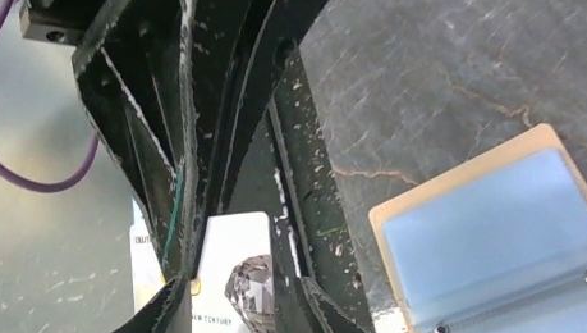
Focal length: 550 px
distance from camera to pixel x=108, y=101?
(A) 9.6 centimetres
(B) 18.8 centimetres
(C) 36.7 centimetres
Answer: B
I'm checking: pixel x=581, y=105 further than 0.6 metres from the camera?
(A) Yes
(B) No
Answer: B
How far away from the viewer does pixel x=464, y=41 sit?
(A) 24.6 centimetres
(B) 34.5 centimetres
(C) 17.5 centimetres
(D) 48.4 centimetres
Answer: B
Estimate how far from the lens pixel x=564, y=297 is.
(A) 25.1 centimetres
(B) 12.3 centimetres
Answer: A
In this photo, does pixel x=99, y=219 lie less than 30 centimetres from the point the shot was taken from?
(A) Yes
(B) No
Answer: B
